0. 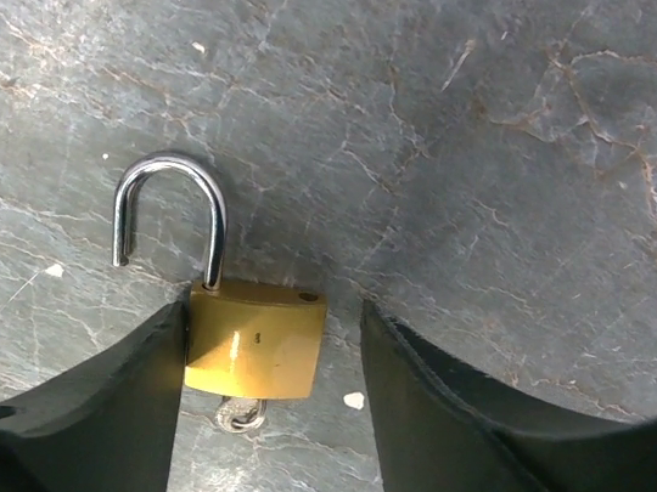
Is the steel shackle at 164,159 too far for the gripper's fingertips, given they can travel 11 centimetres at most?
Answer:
No
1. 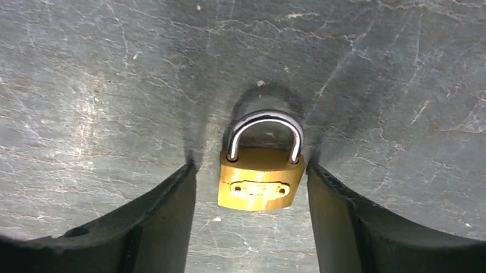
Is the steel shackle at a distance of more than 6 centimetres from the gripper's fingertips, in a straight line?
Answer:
No
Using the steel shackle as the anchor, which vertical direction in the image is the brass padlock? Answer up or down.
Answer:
Down
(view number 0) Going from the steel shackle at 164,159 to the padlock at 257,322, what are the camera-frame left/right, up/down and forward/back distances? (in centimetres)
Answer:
Right 2.3 centimetres / down 4.2 centimetres / forward 0.6 centimetres
